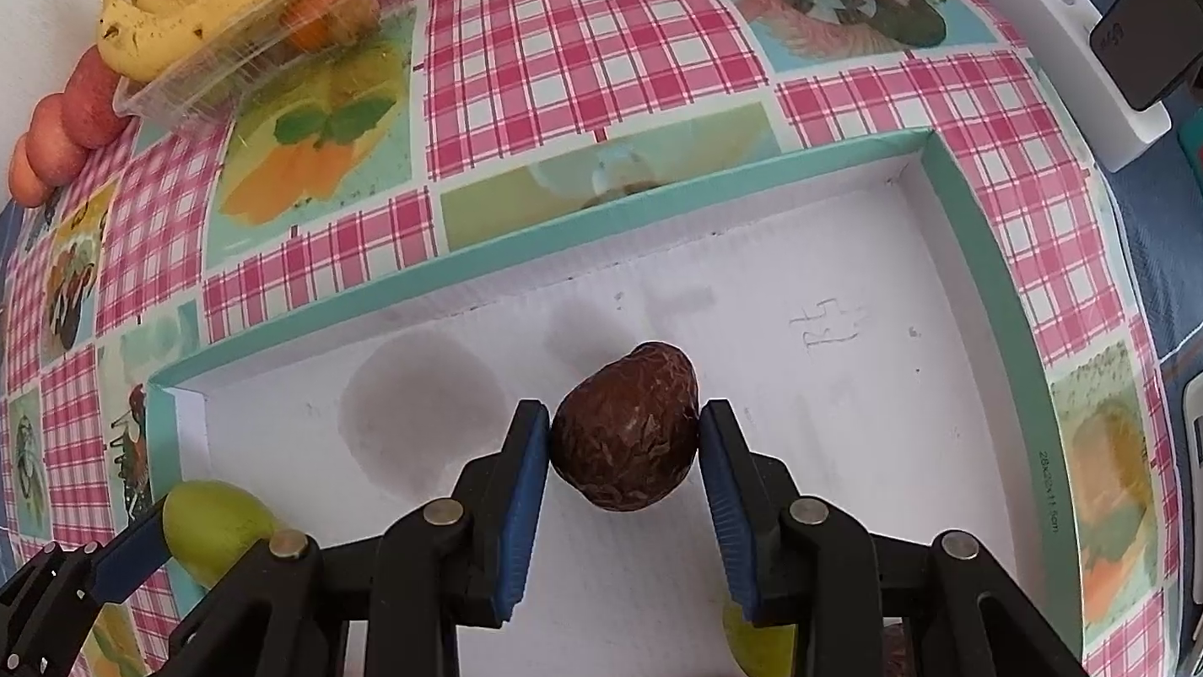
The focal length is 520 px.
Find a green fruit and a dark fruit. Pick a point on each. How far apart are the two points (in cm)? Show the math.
Green fruit: at (210, 519), depth ≈ 11.6 cm
Dark fruit: at (623, 435), depth ≈ 11.1 cm
Gap across the image ≈ 14.1 cm
Depth gap = 11.6 − 11.1 = 0.5 cm
Straight-line distance = √(gap across the image² + depth gap²) = √(14.1² + 0.5²) = 14.1 cm
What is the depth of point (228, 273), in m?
0.18
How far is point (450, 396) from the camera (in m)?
0.15
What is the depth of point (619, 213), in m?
0.14
